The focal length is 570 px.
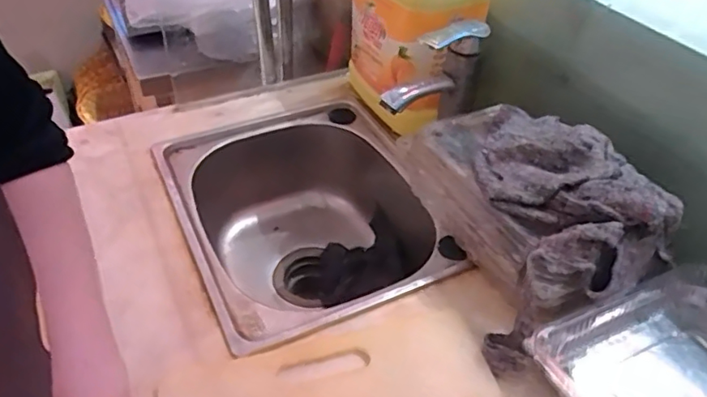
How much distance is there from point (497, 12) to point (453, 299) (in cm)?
38.4

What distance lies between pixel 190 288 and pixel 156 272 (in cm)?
5.1

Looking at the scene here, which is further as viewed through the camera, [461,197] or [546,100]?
[546,100]

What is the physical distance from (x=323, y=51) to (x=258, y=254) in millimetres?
378

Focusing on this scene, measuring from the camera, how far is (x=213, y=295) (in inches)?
23.25

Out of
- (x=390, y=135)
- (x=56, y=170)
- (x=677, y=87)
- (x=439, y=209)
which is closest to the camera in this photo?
(x=56, y=170)

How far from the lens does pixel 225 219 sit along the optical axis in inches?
33.25

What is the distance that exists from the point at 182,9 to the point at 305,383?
21.43 inches

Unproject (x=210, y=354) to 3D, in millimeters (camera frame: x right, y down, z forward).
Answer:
(-135, 147, 537)

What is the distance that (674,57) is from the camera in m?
0.555

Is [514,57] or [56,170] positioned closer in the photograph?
[56,170]

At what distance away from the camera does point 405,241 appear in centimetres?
84.9

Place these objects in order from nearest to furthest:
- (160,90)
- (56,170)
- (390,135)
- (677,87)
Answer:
(56,170) < (677,87) < (390,135) < (160,90)

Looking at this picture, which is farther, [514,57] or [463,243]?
[514,57]

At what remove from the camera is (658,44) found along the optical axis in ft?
1.867

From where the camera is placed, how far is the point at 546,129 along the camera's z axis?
62.4 cm

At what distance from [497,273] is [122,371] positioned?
0.384 meters

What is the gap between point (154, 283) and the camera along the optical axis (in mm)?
608

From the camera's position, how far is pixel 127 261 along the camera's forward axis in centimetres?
63.6

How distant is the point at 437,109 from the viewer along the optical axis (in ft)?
2.485

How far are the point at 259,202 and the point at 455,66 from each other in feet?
1.208

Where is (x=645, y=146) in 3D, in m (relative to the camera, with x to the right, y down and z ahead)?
(0.312, -0.056, 0.608)

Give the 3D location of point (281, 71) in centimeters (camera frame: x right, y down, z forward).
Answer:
(-11.8, -20.8, 93.2)
